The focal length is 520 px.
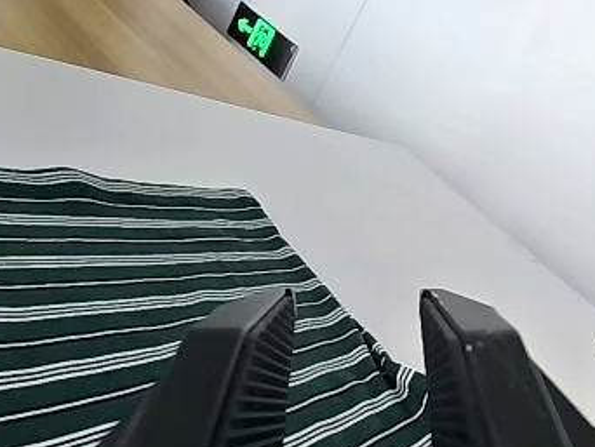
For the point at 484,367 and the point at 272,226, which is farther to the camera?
the point at 272,226

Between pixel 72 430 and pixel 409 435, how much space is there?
0.187m

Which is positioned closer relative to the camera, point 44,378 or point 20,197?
point 44,378

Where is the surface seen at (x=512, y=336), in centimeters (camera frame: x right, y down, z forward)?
(2.9, 1.5, 6.7)

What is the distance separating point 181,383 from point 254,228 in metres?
0.369

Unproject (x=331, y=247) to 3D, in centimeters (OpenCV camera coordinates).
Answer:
(3.1, 2.2, 47.1)

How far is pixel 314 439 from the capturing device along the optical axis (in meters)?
0.273

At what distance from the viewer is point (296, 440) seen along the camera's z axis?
0.875ft

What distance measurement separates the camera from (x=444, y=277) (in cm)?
53.0

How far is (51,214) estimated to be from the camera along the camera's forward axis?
32.9 cm

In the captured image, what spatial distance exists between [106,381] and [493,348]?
8.74 inches

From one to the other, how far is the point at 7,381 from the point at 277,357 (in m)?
0.189

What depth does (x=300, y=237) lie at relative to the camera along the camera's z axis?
458 millimetres

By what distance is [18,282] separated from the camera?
0.898 feet

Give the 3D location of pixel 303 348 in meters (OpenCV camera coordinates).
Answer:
(0.004, 0.081, 0.335)

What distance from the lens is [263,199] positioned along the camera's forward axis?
48.1 cm

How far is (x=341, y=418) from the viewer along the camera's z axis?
295mm

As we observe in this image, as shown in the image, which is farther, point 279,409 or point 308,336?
point 308,336

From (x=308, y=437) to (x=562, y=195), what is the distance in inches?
33.69

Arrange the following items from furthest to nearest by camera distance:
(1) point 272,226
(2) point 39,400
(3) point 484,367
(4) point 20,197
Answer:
(1) point 272,226 → (4) point 20,197 → (2) point 39,400 → (3) point 484,367

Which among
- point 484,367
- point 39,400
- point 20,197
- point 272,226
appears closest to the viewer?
point 484,367

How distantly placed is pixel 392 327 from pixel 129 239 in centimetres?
19.9

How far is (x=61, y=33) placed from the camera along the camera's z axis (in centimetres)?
56.6
